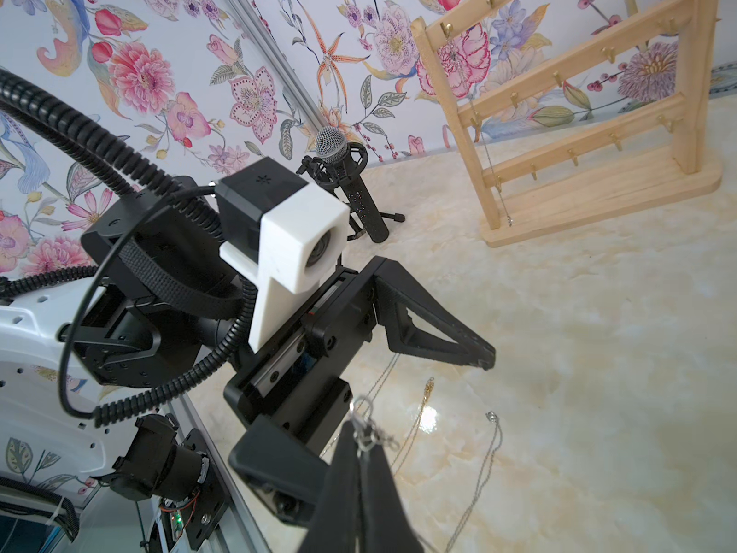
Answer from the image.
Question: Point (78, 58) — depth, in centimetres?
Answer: 56.1 cm

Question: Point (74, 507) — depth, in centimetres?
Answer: 63.2 cm

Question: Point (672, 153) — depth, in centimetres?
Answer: 37.5 cm

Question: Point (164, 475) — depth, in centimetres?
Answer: 43.6 cm

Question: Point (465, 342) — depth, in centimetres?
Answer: 17.3 cm

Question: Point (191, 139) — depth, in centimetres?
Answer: 70.6 cm

